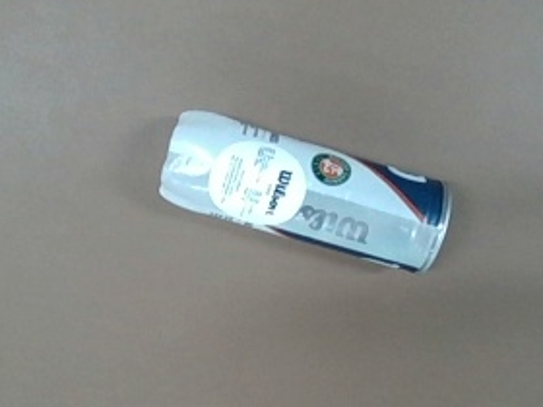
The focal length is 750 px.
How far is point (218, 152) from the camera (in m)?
0.545
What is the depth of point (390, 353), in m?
0.642
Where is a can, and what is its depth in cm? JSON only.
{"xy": [247, 173], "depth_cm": 54.5}
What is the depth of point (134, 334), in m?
0.633
